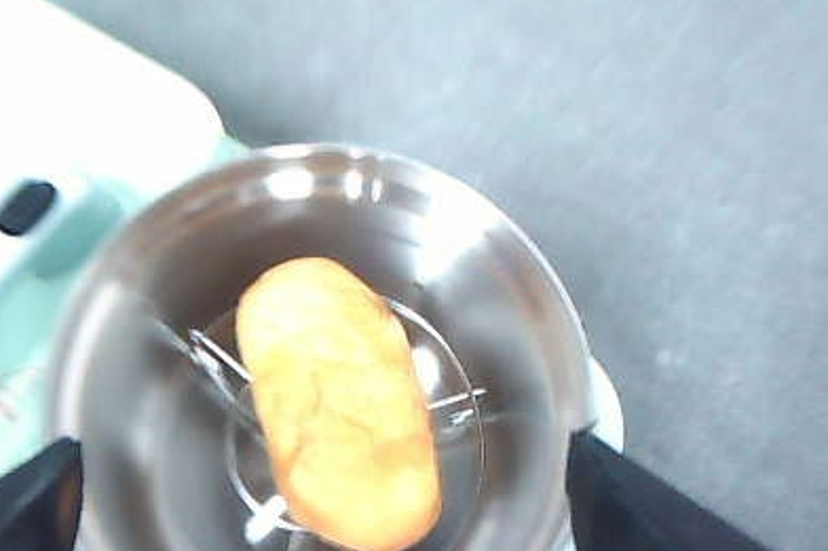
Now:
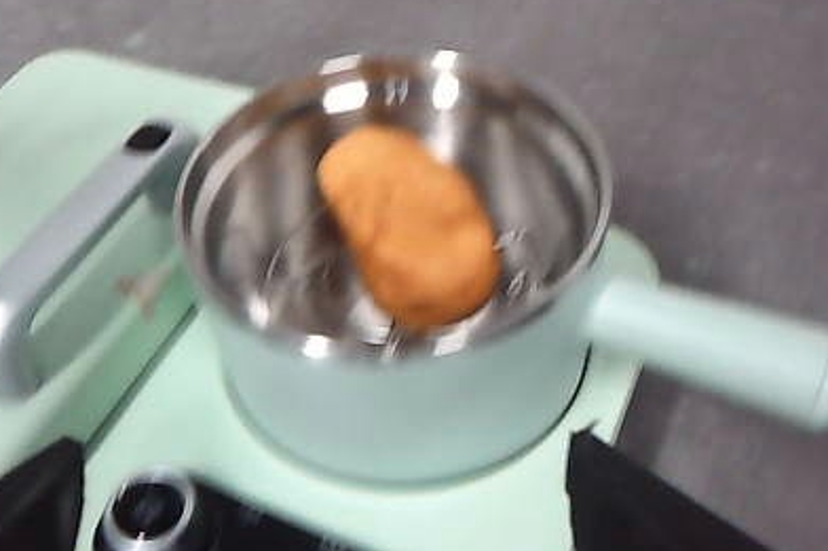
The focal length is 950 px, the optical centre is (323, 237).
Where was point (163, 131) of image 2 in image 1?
[48, 195]
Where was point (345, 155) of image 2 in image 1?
[274, 306]
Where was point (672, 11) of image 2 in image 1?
out of view
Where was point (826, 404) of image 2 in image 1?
out of view
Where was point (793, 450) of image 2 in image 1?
out of view
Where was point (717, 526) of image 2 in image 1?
on the gripper
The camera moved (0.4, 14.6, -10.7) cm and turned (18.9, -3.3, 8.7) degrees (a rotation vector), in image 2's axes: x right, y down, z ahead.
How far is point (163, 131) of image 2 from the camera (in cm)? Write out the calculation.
In image 1: (48, 195)
Lens distortion: small
Without the rotation = (48, 195) rotated by (-18.9, 3.3, -8.7) degrees = (116, 553)
Parallax in y = 553 - 131 = 422 px
Pixels from centre = 553 - 237 = 316 px
Depth = (focal length * move down - pixels from centre * move ahead) / parallax = (950 * 14.6 - 316 * (-10.7)) / 422 = (13870 - (-3381.2)) / 422 = 17251.2 / 422 = 40.9 cm
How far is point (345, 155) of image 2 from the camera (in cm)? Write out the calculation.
In image 1: (274, 306)
Lens distortion: small
Without the rotation = (274, 306) rotated by (-18.9, 3.3, -8.7) degrees = (364, 643)
Parallax in y = 643 - 155 = 488 px
Pixels from centre = 643 - 237 = 406 px
Depth = (focal length * move down - pixels from centre * move ahead) / parallax = (950 * 14.6 - 406 * (-10.7)) / 488 = (13870 - (-4344.2)) / 488 = 18214.2 / 488 = 37.3 cm
